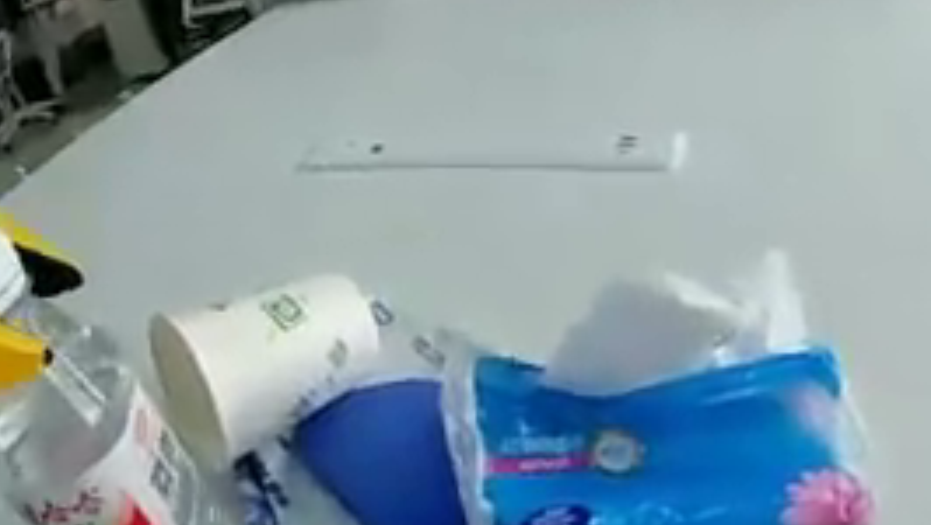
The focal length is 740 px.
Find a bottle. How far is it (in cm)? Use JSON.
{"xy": [71, 446], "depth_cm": 19.8}
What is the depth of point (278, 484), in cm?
30.3
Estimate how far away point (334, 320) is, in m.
0.31
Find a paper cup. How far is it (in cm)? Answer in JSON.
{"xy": [250, 362], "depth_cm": 28.4}
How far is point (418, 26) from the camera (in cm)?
86.7
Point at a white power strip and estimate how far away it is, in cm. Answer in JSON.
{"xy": [600, 152], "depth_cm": 50.9}
